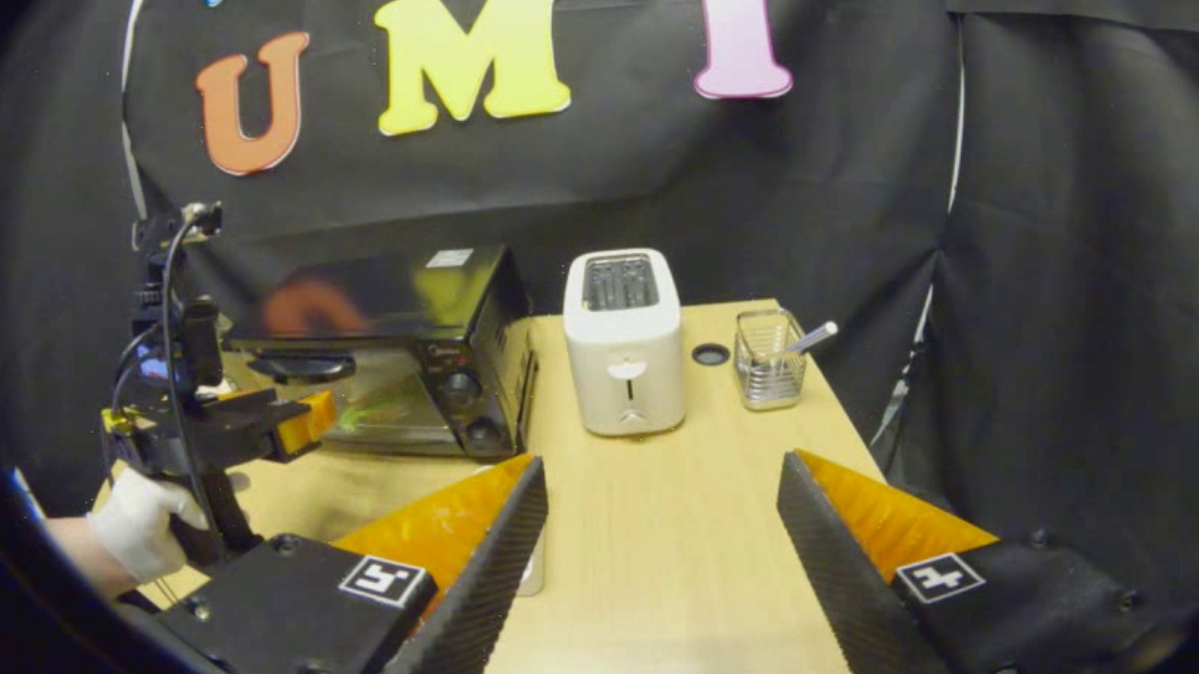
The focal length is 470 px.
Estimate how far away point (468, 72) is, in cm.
71.7
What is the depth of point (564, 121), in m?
0.76
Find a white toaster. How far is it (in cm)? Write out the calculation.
Pixel: (621, 315)
Opposite edges: (568, 347), (680, 337)
Size in pixels = √((680 − 568)² + (347 − 337)²) = 112 px
True size ≈ 11.6 cm
Depth = focal length × true size ÷ size in pixels = 470 × 11.6 ÷ 112 = 48.7 cm
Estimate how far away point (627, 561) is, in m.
0.36
